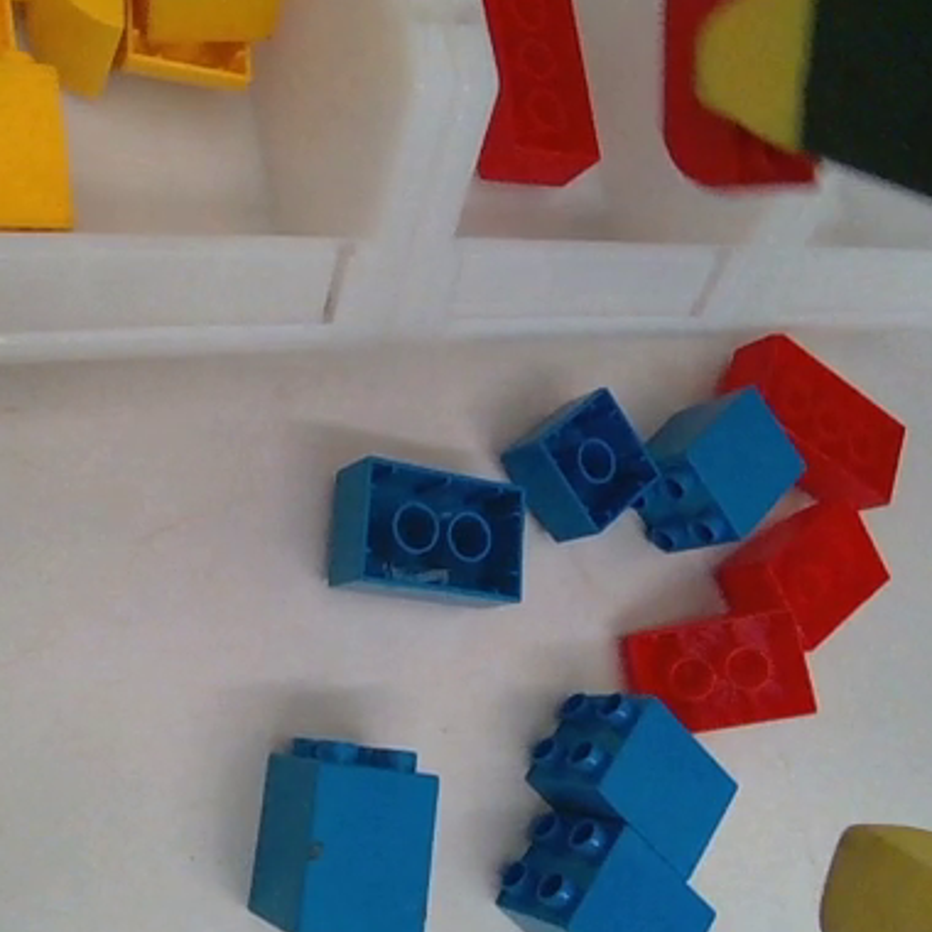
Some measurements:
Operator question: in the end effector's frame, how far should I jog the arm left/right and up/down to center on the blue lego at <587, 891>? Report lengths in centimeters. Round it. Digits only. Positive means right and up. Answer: [6, -11]
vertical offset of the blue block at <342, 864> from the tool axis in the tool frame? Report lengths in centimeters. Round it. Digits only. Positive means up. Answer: -9
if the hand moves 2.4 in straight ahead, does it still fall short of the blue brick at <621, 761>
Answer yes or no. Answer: yes
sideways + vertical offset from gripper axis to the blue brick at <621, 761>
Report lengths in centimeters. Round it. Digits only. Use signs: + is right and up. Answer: [7, -9]
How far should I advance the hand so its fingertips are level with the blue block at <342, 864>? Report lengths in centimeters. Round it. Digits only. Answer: 9
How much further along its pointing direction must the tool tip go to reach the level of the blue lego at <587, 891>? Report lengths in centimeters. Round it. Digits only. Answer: 11
